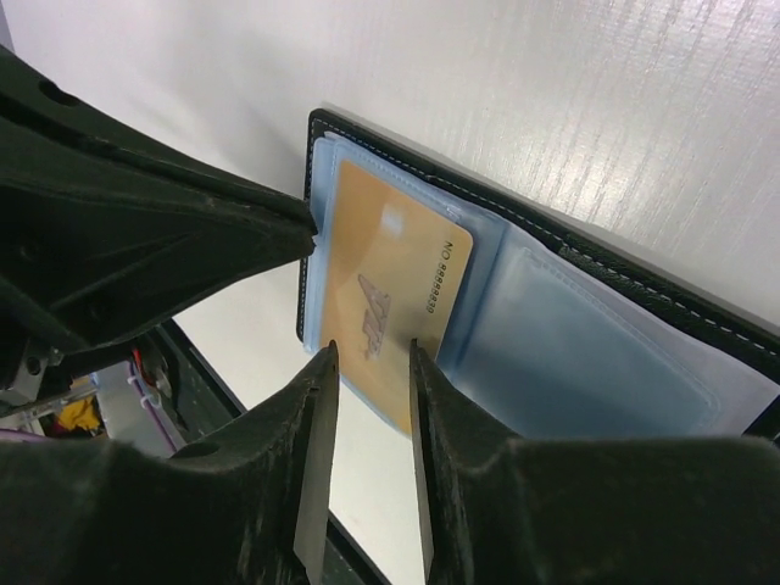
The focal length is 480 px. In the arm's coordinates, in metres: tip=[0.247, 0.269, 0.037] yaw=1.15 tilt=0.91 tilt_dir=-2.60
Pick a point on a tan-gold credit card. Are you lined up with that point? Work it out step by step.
Tan-gold credit card: pixel (399, 256)
Where the gripper would land if it went straight down: (400, 345)
Gap right in the picture ≈ 0.000 m
Gap up in the picture ≈ 0.030 m
Picture right, in the arm's axes = (cos(yaw), sin(yaw)) = (cos(1.15), sin(1.15)) = (0.408, 0.913)
Picture up, in the arm's axes = (-sin(yaw), cos(yaw)) = (-0.913, 0.408)
Move = gap right · picture right + gap up · picture up = 0.000 · (0.408, 0.913) + 0.030 · (-0.913, 0.408) = (-0.027, 0.012) m
New position = tip + move = (0.247, 0.269) + (-0.027, 0.012) = (0.220, 0.281) m
Length of the move = √((-0.027)² + 0.012²) = 0.030 m
Lined up (within 0.02 m)? 0.030 ≥ 0.02, so no
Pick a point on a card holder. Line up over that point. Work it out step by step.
Card holder: pixel (553, 350)
Where the gripper would land if it went straight down: (400, 345)
Gap right in the picture ≈ 0.050 m
Gap up in the picture ≈ 0.017 m
Picture right, in the arm's axes = (cos(yaw), sin(yaw)) = (cos(1.15), sin(1.15)) = (0.408, 0.913)
Picture up, in the arm's axes = (-sin(yaw), cos(yaw)) = (-0.913, 0.408)
Move = gap right · picture right + gap up · picture up = 0.050 · (0.408, 0.913) + 0.017 · (-0.913, 0.408) = (0.005, 0.053) m
New position = tip + move = (0.247, 0.269) + (0.005, 0.053) = (0.252, 0.322) m
Length of the move = √(0.005² + 0.053²) = 0.053 m
Lined up already (within 0.02 m)? 0.053 ≥ 0.02, so no
